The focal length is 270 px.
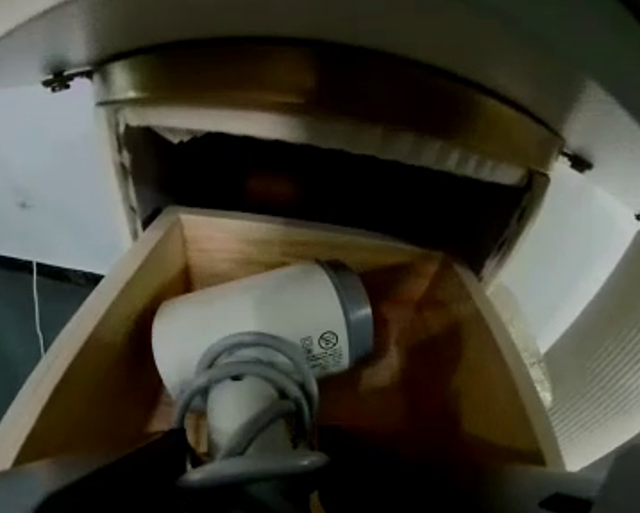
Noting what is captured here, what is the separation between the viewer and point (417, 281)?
0.211 metres

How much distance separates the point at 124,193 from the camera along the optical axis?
0.138 m

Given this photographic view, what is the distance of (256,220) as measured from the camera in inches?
7.06

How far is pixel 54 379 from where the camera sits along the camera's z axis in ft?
0.193

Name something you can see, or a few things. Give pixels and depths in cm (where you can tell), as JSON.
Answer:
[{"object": "grey cord", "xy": [251, 369]}, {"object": "hair dryer", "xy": [252, 329]}, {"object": "open wooden drawer", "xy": [74, 363], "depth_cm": 6.8}]

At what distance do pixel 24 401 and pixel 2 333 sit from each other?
1214mm

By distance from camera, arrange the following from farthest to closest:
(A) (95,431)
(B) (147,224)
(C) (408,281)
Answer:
1. (C) (408,281)
2. (B) (147,224)
3. (A) (95,431)

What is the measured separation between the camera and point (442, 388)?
16.2 centimetres

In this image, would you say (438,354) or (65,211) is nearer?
(438,354)

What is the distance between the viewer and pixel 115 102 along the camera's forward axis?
0.105 m

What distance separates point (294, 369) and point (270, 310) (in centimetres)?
3.3

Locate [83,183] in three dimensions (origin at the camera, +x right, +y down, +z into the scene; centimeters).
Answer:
(-69.6, -25.8, 62.3)

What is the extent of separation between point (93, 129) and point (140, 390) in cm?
78.2

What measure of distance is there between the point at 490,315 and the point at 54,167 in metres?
1.055

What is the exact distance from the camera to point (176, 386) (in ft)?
0.289

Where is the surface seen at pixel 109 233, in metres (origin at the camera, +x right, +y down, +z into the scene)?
(-0.671, -0.101, 0.716)

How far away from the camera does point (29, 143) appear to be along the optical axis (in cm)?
53.1

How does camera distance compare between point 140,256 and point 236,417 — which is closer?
point 236,417
